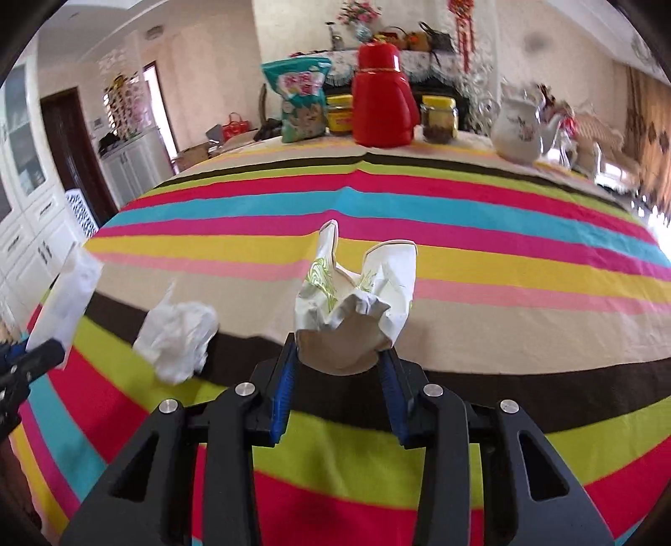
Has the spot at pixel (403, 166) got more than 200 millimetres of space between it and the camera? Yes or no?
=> Yes
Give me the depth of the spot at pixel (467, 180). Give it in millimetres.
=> Depth: 333 millimetres.
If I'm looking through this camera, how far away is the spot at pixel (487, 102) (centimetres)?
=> The camera is 147.3 centimetres from the spot at pixel (487, 102).
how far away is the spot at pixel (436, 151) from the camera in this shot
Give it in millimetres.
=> Looks like 439 millimetres.
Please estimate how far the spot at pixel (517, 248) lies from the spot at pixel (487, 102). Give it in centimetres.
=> ~213.4 centimetres
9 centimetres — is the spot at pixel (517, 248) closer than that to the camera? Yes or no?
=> No
